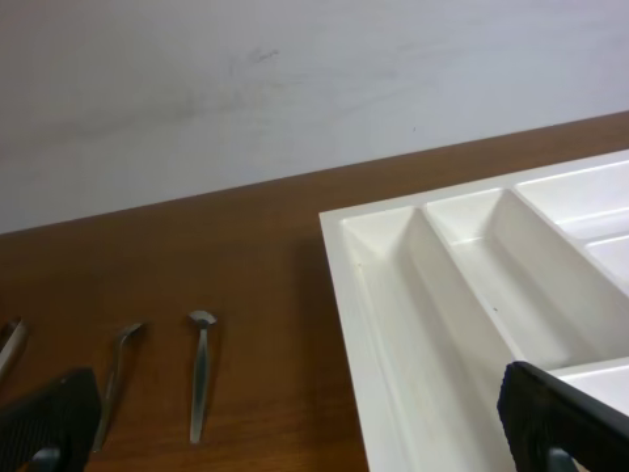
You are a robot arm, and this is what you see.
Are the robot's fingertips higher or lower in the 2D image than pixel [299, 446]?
higher
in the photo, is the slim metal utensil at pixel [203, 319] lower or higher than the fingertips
higher
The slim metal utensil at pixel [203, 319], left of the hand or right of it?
left
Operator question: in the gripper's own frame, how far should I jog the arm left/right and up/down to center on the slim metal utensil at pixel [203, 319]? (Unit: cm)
left: 9.1; down: 16.7
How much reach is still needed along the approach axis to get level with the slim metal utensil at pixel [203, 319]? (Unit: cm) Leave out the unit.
24.6
